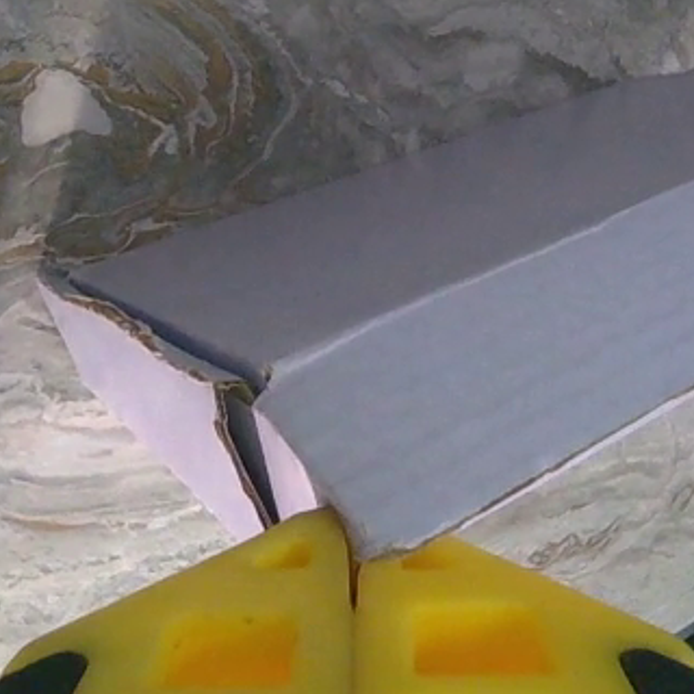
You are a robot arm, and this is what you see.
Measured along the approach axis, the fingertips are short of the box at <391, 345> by 2 cm.
